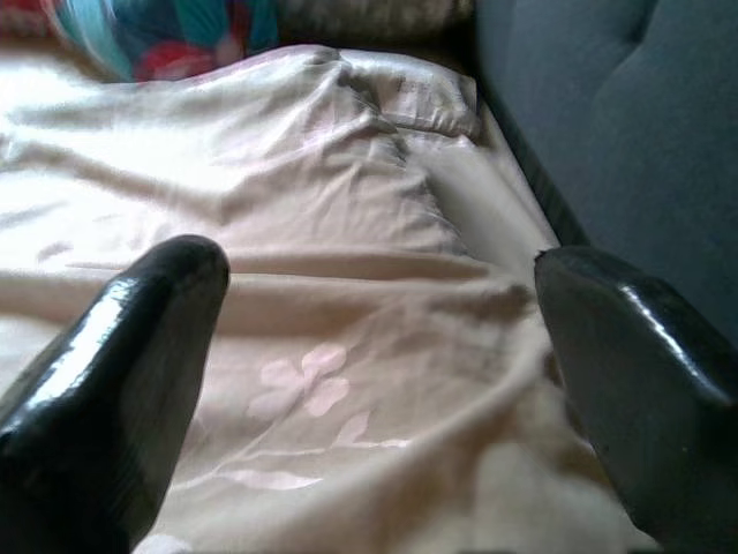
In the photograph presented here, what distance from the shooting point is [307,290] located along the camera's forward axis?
0.739 ft

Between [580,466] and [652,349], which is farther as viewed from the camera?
[580,466]

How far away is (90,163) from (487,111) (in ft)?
1.662

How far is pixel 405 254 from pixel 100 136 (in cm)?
30.9

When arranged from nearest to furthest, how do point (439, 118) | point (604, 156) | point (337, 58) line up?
1. point (604, 156)
2. point (337, 58)
3. point (439, 118)

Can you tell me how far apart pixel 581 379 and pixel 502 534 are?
0.087m

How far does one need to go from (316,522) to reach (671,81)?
34.2 centimetres

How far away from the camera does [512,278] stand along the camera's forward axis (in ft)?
0.807

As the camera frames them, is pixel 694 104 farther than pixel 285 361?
Yes

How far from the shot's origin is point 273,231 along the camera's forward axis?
27.4 centimetres

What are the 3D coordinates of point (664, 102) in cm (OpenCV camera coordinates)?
(20.2, -11.6, 31.3)

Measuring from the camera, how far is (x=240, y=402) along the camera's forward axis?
0.188 m

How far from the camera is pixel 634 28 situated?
34.6cm

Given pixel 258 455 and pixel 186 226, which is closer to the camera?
pixel 258 455

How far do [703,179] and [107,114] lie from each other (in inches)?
18.69

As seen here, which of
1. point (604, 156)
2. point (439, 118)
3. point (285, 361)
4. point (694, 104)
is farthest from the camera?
point (439, 118)

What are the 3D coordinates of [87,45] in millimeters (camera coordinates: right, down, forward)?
(-401, -321, 652)

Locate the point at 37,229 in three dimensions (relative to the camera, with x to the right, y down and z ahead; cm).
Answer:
(-21.9, -2.8, 30.3)

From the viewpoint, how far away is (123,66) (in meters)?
0.590

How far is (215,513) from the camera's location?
0.505 ft

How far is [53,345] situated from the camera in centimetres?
6.1

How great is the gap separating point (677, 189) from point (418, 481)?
26.8 cm

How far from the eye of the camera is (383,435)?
16.9cm
